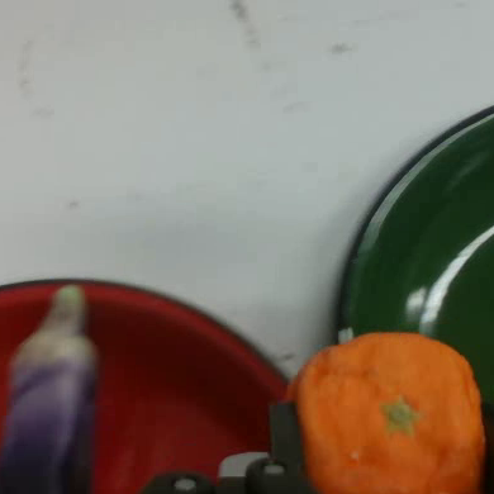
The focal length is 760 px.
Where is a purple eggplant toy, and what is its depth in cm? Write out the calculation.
Position in the image: (43, 432)
Edge pixels: (1, 443), (93, 462)
Size in the image = sqrt((93 - 1)^2 + (462 - 443)^2) = 94 px
Real size: about 3.3 cm
Distance from the camera = focal length * real size / size in the image = 760 * 3.3 / 94 = 26.7 cm
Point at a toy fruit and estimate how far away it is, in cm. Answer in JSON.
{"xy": [395, 437], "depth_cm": 16.0}
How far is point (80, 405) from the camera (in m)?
0.274
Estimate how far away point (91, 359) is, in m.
0.282
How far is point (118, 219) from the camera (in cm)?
34.7
